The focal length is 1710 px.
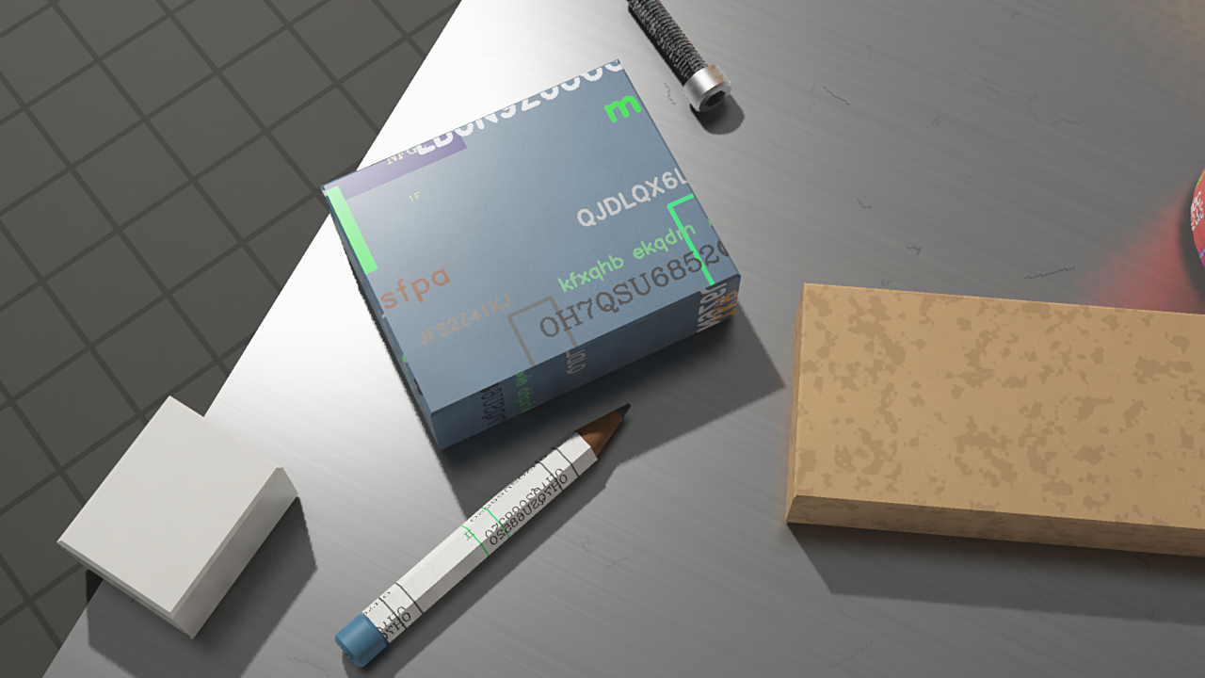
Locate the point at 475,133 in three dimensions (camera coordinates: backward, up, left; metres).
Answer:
(-0.452, 0.054, 0.033)

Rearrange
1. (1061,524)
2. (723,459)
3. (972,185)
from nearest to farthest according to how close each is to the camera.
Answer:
(1061,524) → (723,459) → (972,185)

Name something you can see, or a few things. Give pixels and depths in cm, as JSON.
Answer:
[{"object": "block", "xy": [180, 516], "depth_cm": 41.7}, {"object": "bolt", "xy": [683, 56], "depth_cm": 48.1}]

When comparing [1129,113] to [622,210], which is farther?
[1129,113]

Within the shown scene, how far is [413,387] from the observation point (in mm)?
437

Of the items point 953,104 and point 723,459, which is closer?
point 723,459

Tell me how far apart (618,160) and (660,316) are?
44 mm

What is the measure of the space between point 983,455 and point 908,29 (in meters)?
0.138

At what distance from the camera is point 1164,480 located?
0.421m

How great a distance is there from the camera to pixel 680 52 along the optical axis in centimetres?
48.2

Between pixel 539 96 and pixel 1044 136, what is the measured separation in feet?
0.471

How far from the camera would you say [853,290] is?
0.441 meters

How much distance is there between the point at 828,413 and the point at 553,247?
0.082m

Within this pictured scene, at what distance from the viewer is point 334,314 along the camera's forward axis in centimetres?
46.3

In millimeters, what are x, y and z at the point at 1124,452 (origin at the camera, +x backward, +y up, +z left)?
(-424, -28, -129)

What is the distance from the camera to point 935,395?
0.430 meters

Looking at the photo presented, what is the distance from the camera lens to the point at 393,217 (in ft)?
1.453

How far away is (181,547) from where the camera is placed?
1.360ft
